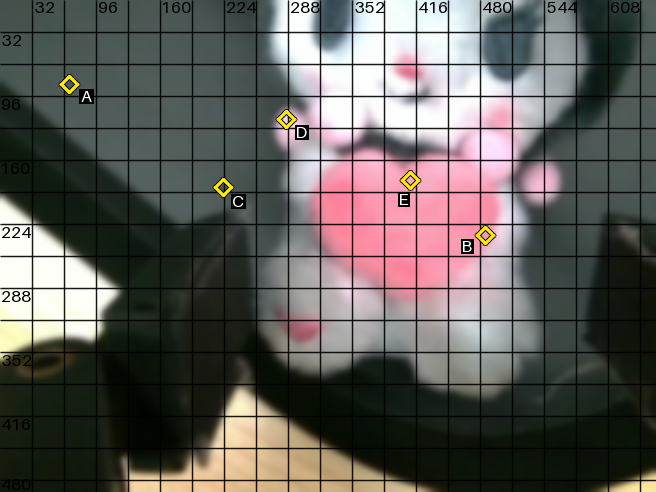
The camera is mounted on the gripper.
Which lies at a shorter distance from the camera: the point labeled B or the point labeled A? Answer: The point labeled B
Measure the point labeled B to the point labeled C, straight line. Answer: ~2.9 inches
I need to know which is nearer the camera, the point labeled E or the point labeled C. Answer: The point labeled E
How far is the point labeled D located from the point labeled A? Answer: ~2.6 inches
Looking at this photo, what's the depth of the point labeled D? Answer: ~4.5 inches
